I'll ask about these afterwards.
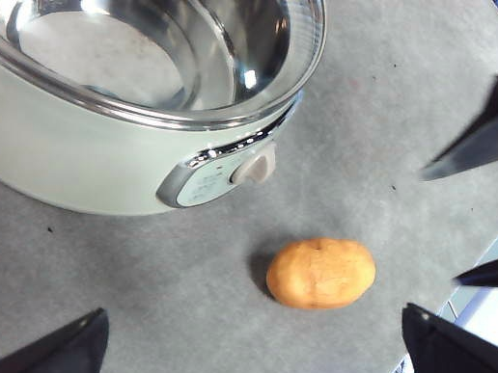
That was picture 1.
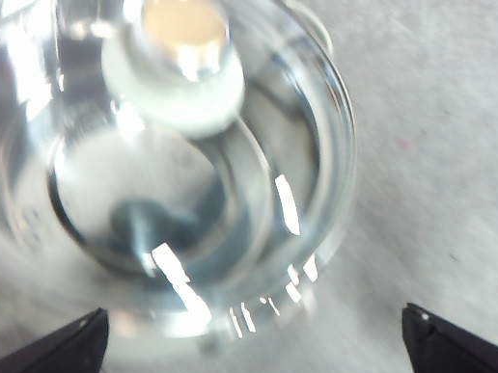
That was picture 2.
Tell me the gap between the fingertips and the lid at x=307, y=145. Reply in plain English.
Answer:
roughly 0.204 m
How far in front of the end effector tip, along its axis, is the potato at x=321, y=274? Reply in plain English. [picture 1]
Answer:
Something like 0.200 m.
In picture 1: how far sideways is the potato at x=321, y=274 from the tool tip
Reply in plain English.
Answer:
My estimate is 0.052 m to the right.
